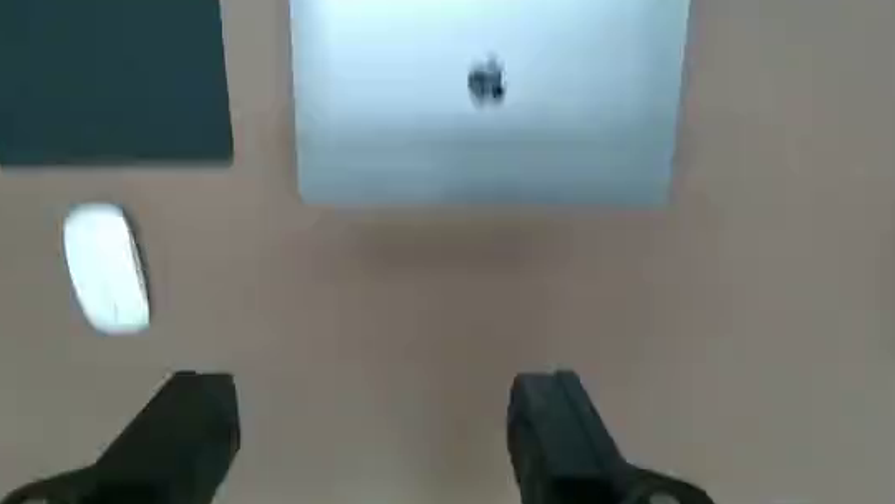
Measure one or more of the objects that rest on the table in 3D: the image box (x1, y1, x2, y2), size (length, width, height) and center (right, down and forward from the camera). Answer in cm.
white computer mouse: [63, 202, 149, 335]; [12.0, 6.2, 1.9]; [-29.1, 1.6, 54.6] cm

